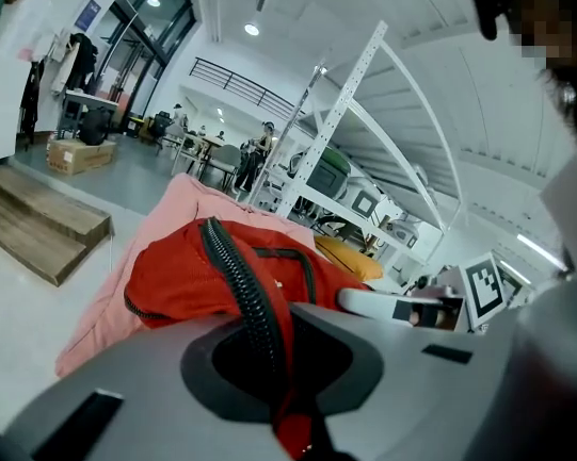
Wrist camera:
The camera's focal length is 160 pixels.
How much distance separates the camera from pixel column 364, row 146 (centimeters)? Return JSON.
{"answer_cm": 88.8}
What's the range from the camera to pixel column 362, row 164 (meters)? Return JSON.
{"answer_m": 1.250}
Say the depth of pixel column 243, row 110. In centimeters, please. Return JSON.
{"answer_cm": 451.7}
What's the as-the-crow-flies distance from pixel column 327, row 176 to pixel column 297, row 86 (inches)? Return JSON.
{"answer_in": 232.0}
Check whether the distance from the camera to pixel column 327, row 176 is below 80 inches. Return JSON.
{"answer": true}
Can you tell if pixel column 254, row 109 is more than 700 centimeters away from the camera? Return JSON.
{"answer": false}
